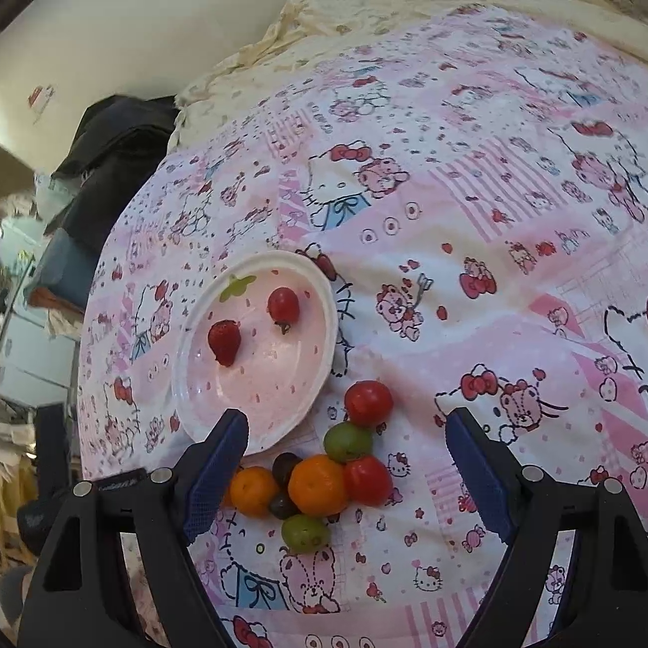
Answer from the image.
Operator: Which side of centre would the round red fruit at (224, 338) appear on in a copy of this photo wrongly mirrored left-to-right once, left or right?
Robot: Right
Operator: After the wrist spins the camera half a turn around its viewing axis, where would the cherry tomato at (368, 399) be relative to the round red fruit at (224, 338): left or right?
Robot: Left
